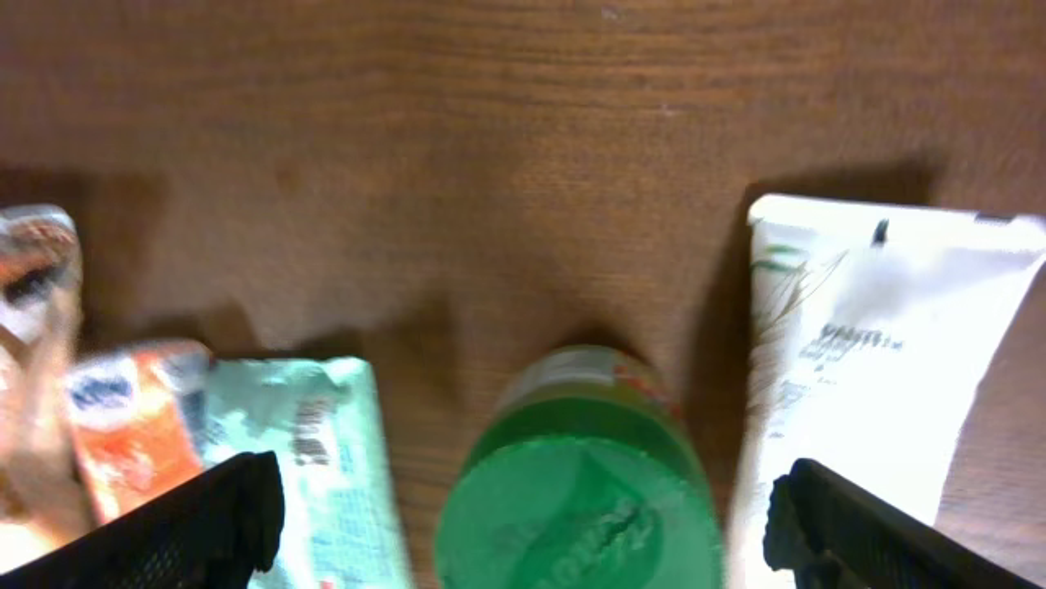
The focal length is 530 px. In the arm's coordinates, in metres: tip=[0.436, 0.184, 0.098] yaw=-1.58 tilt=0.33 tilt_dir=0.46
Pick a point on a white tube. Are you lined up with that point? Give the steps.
White tube: at (891, 285)
Going straight down, the gripper lands at: (536, 433)
Error right in the image: about 0.097 m
Error up in the image: about 0.030 m
Image right, in the arm's axes = (cos(yaw), sin(yaw)) = (cos(-1.58), sin(-1.58)) = (-0.009, -1.000)
Image up, in the arm's axes = (-sin(yaw), cos(yaw)) = (1.000, -0.009)
Move = error right * image right + error up * image up = 0.097 * (-0.009, -1.000) + 0.030 * (1.000, -0.009) = (0.029, -0.097) m
Target = tip + move = (0.436, 0.184) + (0.029, -0.097) = (0.465, 0.087) m
Length of the move = sqrt(0.029^2 + (-0.097)^2) = 0.101 m
Lined up (within 0.02 m)? 0.101 >= 0.02, so no
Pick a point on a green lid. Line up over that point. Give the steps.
Green lid: at (579, 508)
Going straight down, the gripper lands at: (536, 433)
Error right in the image: about 0.010 m
Error up in the image: about -0.014 m
Image right, in the arm's axes = (cos(yaw), sin(yaw)) = (cos(-1.58), sin(-1.58)) = (-0.009, -1.000)
Image up, in the arm's axes = (-sin(yaw), cos(yaw)) = (1.000, -0.009)
Move = error right * image right + error up * image up = 0.010 * (-0.009, -1.000) + (-0.014) * (1.000, -0.009) = (-0.014, -0.010) m
Target = tip + move = (0.436, 0.184) + (-0.014, -0.010) = (0.422, 0.174) m
Length of the move = sqrt((-0.014)^2 + (-0.010)^2) = 0.017 m
Lined up before moving (within 0.02 m)? 0.017 < 0.02, so yes
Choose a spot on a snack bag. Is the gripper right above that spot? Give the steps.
Snack bag: at (128, 385)
Going straight down, the gripper lands at: (536, 433)
Error right in the image: about -0.163 m
Error up in the image: about -0.013 m (measured in the arm's xy plane; from this camera angle, the point appears above the landing spot)
Image right, in the arm's axes = (cos(yaw), sin(yaw)) = (cos(-1.58), sin(-1.58)) = (-0.009, -1.000)
Image up, in the arm's axes = (-sin(yaw), cos(yaw)) = (1.000, -0.009)
Move = error right * image right + error up * image up = -0.163 * (-0.009, -1.000) + (-0.013) * (1.000, -0.009) = (-0.012, 0.163) m
Target = tip + move = (0.436, 0.184) + (-0.012, 0.163) = (0.424, 0.347) m
Length of the move = sqrt((-0.012)^2 + 0.163^2) = 0.163 m
Lined up (within 0.02 m)? 0.163 >= 0.02, so no
